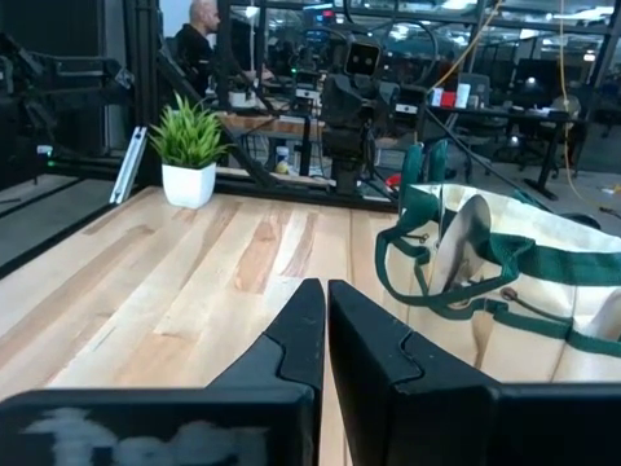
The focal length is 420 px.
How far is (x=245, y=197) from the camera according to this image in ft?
2.47

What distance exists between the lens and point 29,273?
44.0 cm

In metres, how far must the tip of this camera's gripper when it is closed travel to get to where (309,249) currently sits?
0.46

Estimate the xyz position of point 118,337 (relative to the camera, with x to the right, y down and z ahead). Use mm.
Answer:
(-168, 91, 360)

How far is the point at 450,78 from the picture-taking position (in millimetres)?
3994

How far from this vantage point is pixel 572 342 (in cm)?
25.1

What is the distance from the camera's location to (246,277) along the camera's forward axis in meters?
0.48

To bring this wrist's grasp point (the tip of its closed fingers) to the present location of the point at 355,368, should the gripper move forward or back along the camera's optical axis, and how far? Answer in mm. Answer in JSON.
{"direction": "back", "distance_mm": 29}

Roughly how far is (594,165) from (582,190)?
0.52m

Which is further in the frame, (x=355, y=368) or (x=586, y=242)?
(x=586, y=242)

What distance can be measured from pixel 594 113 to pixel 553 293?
17.042ft

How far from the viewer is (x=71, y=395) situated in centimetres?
3.4

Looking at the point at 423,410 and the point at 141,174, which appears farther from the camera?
the point at 141,174

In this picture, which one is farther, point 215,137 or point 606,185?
point 606,185

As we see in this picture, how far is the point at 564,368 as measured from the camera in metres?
0.26

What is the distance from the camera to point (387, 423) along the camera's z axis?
6.5 cm

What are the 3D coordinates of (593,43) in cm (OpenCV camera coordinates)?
(275.6, -185.2, 417.7)

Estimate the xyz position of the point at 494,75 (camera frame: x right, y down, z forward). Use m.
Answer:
(1.843, -1.578, 4.267)

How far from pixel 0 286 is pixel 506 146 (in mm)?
4821

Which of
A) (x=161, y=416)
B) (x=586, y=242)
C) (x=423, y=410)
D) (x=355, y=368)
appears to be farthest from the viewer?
(x=586, y=242)

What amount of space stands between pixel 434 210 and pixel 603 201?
15.254 ft

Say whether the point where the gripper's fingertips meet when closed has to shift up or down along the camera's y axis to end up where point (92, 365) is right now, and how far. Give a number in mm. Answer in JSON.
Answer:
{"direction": "down", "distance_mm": 87}

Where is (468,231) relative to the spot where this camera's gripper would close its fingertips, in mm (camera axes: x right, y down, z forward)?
(94, -19, 160)

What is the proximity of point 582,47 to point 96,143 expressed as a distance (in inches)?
191.68

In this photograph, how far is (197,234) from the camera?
58.0 cm

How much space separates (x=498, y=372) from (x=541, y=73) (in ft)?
15.93

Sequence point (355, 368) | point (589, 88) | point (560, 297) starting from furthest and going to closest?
point (589, 88), point (560, 297), point (355, 368)
